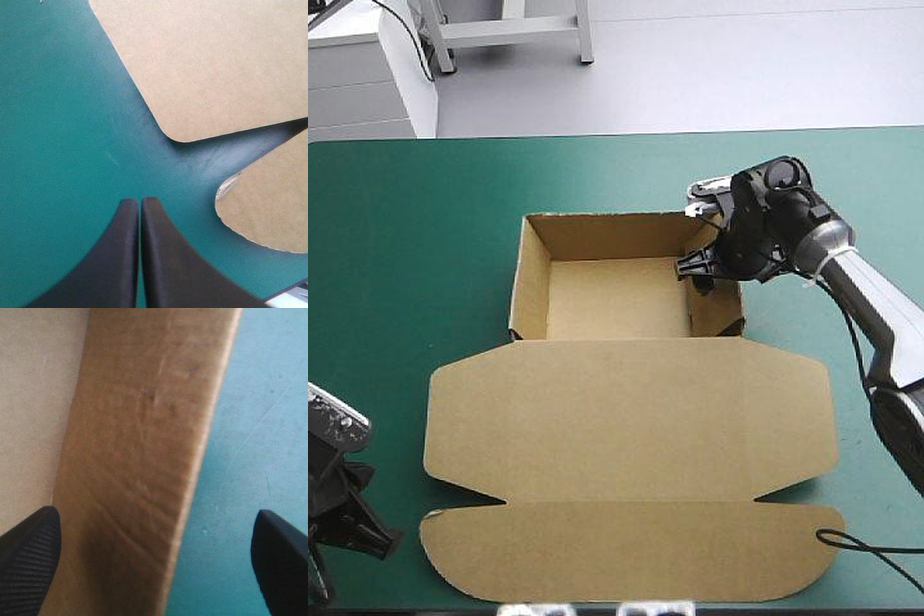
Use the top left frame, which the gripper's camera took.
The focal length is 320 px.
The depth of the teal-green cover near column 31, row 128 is 29.4 centimetres.
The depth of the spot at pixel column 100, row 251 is 8.2 centimetres.
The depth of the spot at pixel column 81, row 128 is 28.6 centimetres.
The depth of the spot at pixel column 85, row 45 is 29.3 centimetres.
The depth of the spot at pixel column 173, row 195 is 26.9 centimetres.
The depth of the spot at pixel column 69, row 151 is 28.6 centimetres.
